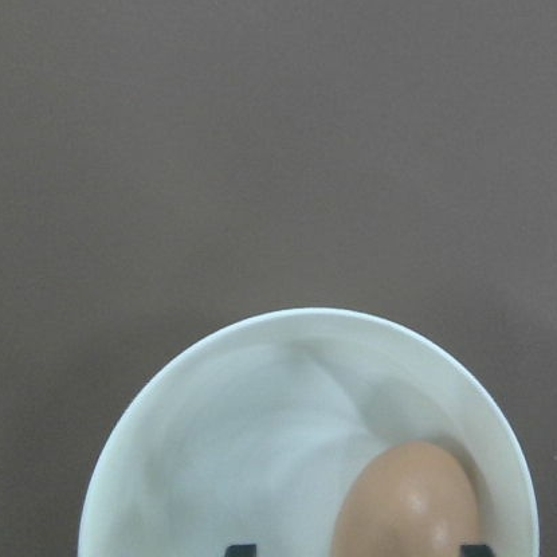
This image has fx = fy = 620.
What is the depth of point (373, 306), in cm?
21.5
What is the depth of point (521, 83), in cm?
23.3
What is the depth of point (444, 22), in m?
0.23
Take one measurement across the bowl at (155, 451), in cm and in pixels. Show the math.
True size ≈ 10.7 cm
Edges: (112, 432), (513, 432)
Apparent size = 513 − 112 = 401 px
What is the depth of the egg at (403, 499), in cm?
18.0
